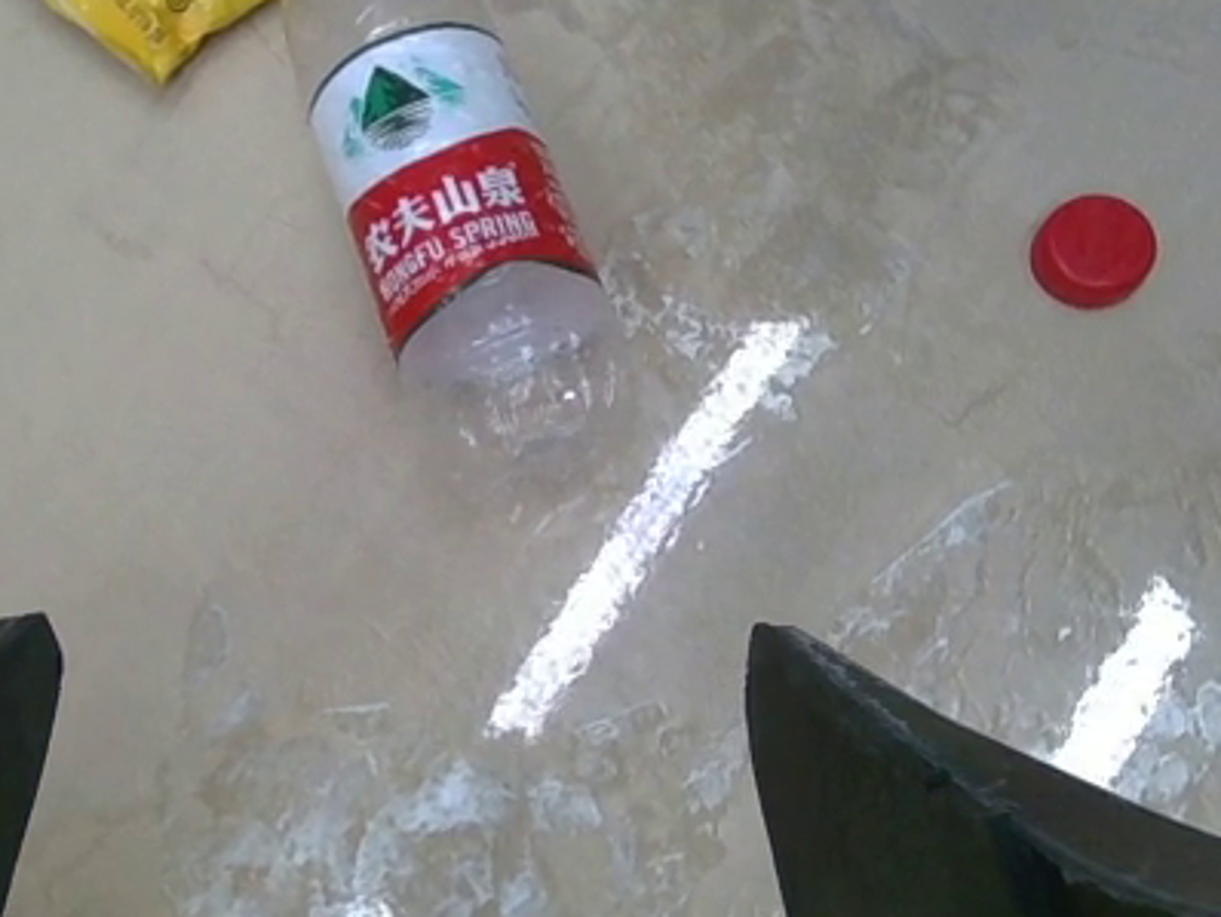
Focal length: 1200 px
Scanning the image left to right, which of the red cap near (1093,253) or the bottle near (492,305) would the arm reach last?
=> The red cap
If you extend the line from the red cap near (1093,253) through the bottle near (492,305) beyond the bottle near (492,305), does it keep heading right or left horizontally?
=> Left
